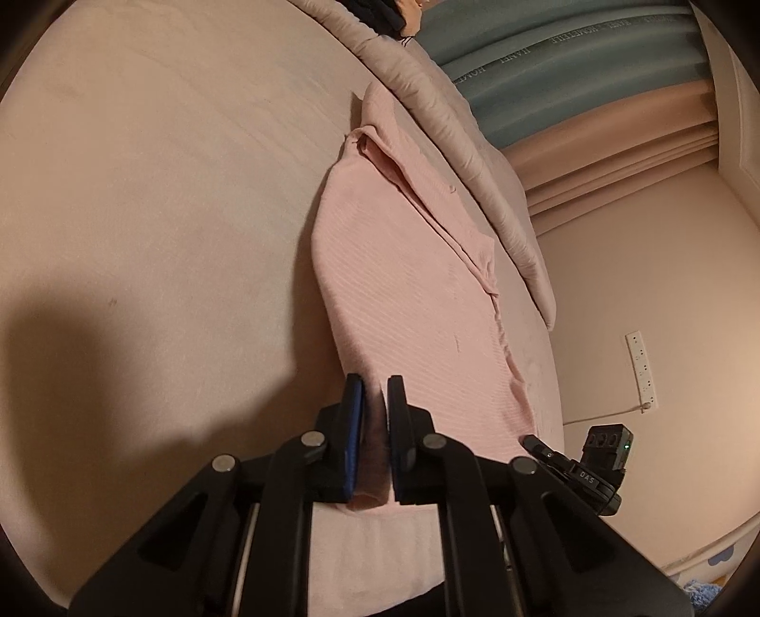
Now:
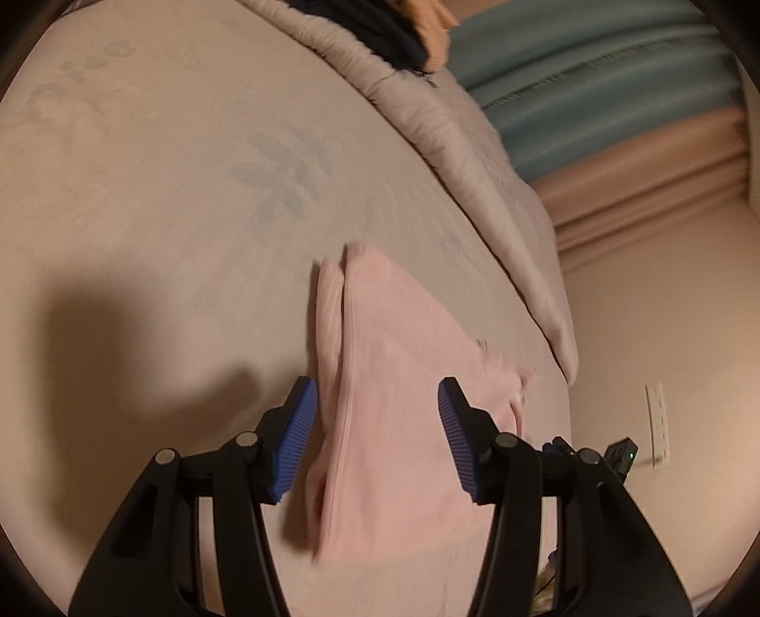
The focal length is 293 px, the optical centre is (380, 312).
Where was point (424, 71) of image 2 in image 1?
[401, 36]
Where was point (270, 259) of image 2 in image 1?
[300, 104]
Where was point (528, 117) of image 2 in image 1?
[496, 88]
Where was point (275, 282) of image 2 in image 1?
[303, 115]
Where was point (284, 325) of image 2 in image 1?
[308, 135]
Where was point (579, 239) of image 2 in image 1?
[551, 204]
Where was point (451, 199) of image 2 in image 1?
[424, 134]
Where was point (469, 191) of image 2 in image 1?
[439, 127]
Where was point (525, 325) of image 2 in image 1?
[499, 251]
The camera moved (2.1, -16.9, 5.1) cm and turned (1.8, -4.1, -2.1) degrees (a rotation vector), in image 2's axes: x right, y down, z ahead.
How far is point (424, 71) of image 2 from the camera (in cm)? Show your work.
In image 1: (401, 36)
Lens distortion: too large to triangulate
Depth by eye ≈ 39.4 cm
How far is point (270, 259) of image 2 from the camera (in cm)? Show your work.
In image 1: (300, 104)
Lens distortion: too large to triangulate
Depth by eye ≈ 19.3 cm
